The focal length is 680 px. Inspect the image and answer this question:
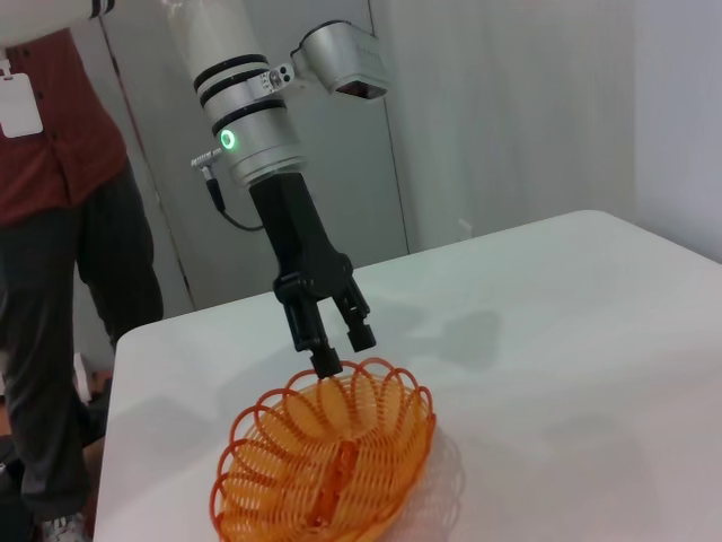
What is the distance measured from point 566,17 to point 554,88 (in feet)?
0.412

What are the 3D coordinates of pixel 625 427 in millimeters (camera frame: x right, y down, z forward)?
(183, 110, 493)

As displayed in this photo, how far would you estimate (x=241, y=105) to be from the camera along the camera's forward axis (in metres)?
0.467

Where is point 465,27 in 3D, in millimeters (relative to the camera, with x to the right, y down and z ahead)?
(202, -514, 1438)

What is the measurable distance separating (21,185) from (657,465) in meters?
1.118

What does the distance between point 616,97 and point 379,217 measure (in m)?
1.318

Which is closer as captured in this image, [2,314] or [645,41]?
[645,41]

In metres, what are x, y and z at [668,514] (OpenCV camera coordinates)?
(0.181, 0.145, 0.416)

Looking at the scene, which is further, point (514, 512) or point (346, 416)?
point (346, 416)

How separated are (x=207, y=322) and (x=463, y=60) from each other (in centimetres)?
98.9

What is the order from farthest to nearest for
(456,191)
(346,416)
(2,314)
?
(456,191) → (2,314) → (346,416)

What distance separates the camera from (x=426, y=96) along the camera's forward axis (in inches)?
69.88

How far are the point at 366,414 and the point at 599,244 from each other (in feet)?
1.325

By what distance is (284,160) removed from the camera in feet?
1.561

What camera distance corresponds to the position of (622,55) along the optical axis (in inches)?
37.50

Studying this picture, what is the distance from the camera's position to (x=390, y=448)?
0.474m

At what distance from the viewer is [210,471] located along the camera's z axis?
0.510m

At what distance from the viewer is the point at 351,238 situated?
7.447 ft

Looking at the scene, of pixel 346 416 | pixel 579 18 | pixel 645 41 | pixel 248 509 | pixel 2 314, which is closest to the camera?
pixel 248 509

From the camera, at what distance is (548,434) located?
497mm

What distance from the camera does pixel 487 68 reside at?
4.535ft

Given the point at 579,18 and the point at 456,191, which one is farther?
the point at 456,191

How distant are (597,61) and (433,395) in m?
0.677
